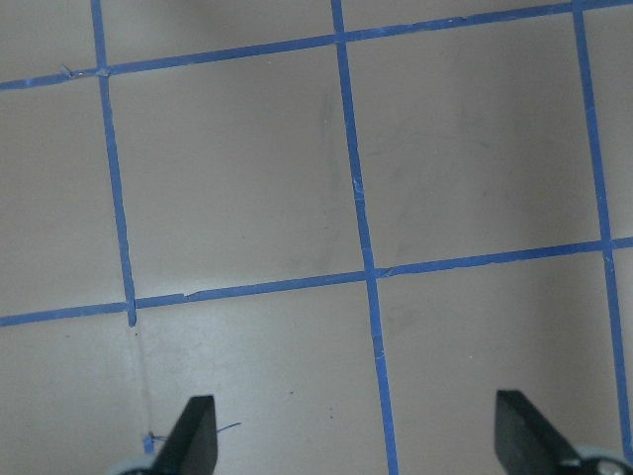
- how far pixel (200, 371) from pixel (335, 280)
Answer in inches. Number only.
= 6.6
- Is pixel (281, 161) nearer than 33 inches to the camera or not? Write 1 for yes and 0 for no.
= 1
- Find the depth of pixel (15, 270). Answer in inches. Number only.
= 18.7
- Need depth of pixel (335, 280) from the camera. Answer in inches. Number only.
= 18.4
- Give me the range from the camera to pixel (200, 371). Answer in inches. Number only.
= 18.6
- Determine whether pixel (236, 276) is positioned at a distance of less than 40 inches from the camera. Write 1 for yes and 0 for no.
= 1
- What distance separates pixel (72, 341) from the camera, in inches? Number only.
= 18.7
